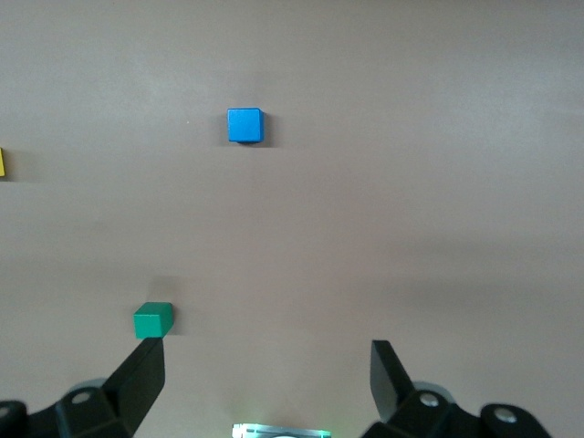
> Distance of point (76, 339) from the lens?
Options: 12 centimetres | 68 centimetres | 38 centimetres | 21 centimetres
68 centimetres
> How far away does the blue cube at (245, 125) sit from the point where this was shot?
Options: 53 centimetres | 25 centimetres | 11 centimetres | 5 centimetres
53 centimetres
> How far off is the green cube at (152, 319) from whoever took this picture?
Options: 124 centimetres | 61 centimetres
61 centimetres
